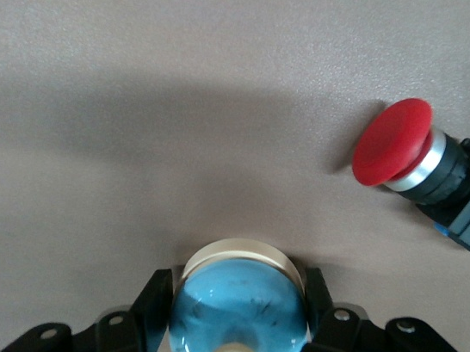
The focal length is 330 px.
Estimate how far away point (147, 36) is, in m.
0.139
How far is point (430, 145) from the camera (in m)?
0.116
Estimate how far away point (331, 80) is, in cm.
14.1
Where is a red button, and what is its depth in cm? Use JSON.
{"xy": [390, 146], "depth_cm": 11.8}
